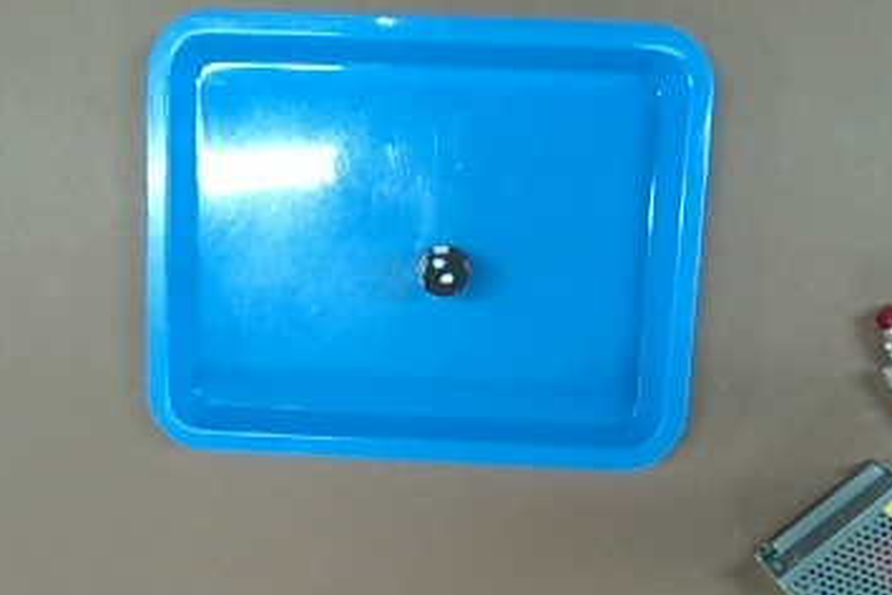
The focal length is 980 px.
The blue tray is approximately 0.332 metres in width.
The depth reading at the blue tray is 0.607 metres.
